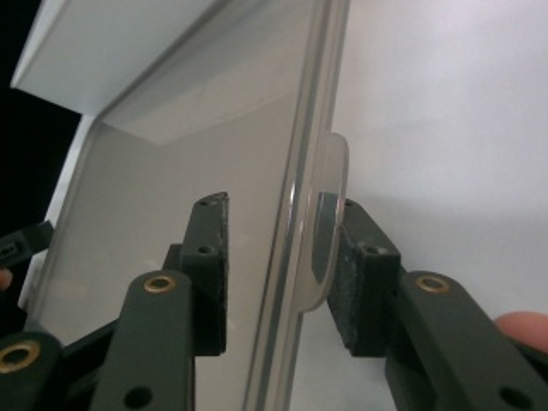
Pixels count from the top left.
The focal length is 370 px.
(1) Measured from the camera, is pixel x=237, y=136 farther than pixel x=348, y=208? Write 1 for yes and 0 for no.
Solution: 1
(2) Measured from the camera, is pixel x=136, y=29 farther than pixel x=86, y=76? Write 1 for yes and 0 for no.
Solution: 0
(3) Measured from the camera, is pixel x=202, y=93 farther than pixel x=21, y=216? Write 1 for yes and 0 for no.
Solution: 0
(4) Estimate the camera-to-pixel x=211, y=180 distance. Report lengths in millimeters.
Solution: 200 millimeters
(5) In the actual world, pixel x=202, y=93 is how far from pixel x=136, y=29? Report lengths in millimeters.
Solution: 62 millimeters
